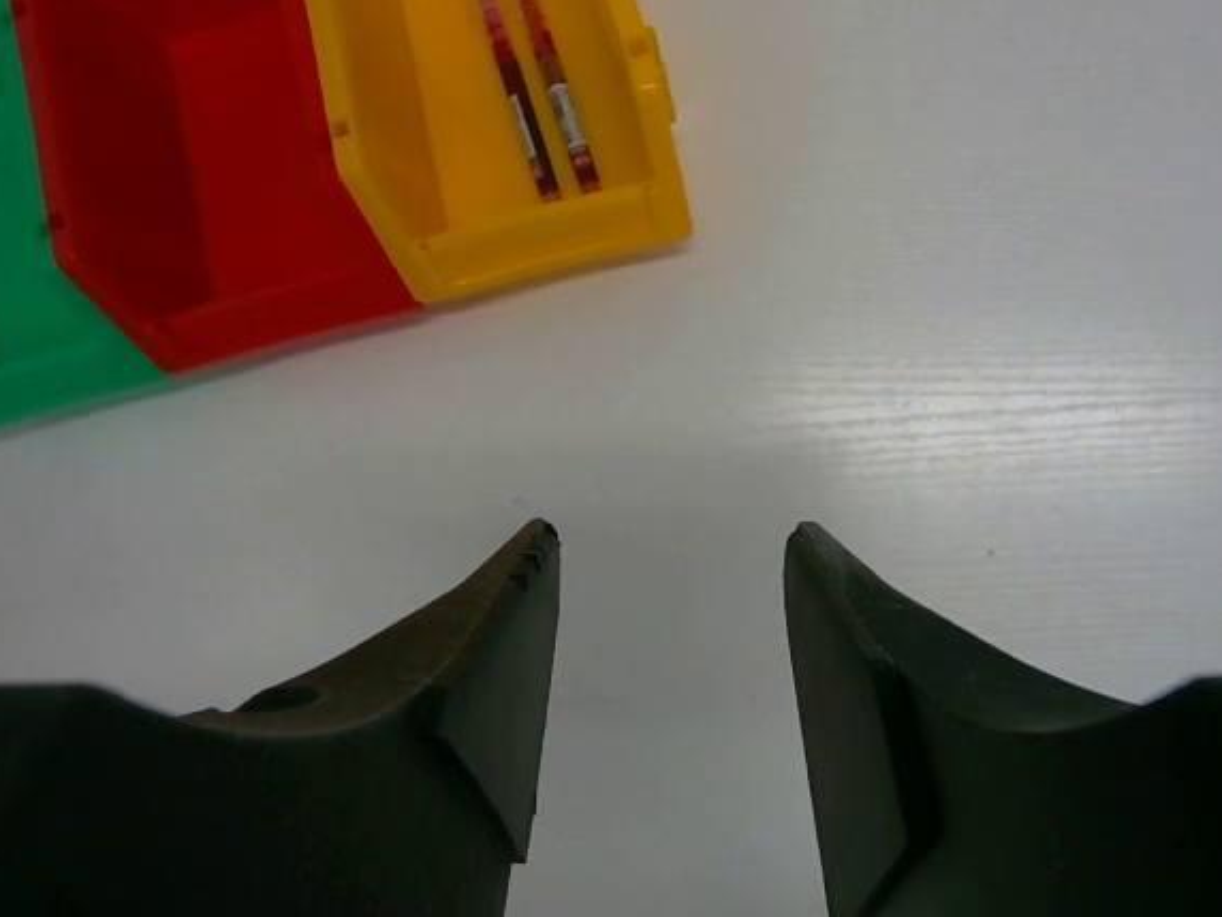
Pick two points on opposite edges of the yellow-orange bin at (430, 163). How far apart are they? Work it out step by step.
True span: about 12.2 cm
Opposite edges: (326, 103), (655, 39)
Span in the image = sqrt((655 - 326)^2 + (103 - 39)^2) = 335 px
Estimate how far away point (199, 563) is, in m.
0.382
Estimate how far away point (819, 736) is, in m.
0.112
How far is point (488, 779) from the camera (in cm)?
9.1
